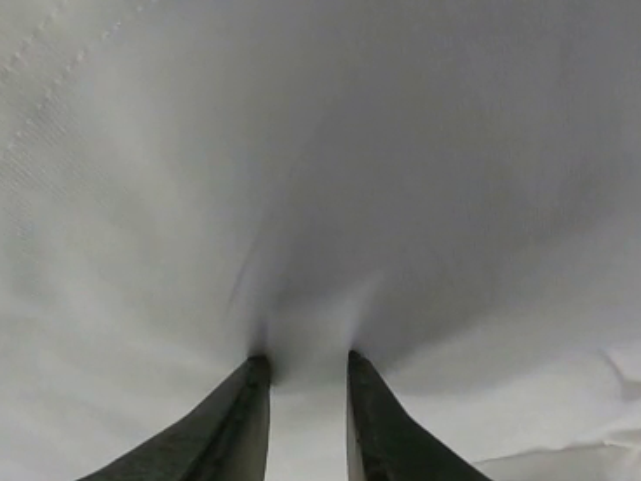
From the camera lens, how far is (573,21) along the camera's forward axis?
0.329ft

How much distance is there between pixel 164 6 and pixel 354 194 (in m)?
0.043

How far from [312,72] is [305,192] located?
0.074ft

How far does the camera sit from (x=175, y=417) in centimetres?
16.0

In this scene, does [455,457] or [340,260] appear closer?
[455,457]

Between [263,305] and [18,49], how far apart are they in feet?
0.207

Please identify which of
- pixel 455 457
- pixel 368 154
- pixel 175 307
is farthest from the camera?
pixel 175 307

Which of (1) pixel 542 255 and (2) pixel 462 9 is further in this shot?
(1) pixel 542 255

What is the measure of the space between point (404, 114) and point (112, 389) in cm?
9.1

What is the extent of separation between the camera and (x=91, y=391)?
15.3 centimetres

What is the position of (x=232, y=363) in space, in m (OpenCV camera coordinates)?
(-0.019, 0.027, 0.147)

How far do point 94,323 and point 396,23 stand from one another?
82mm

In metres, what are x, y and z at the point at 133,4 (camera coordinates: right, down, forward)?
(-0.025, -0.031, 0.092)

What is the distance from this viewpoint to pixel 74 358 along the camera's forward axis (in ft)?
0.472

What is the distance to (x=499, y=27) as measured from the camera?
99 mm

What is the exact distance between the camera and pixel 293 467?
17.8 cm

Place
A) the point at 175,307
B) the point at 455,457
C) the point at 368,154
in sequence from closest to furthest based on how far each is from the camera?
1. the point at 455,457
2. the point at 368,154
3. the point at 175,307

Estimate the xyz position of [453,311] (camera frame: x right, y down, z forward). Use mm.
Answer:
(28, 15, 141)

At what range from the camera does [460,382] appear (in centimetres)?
15.9

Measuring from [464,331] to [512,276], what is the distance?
18mm

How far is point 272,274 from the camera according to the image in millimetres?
129

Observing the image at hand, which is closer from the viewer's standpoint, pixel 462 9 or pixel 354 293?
pixel 462 9

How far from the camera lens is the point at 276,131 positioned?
0.355ft
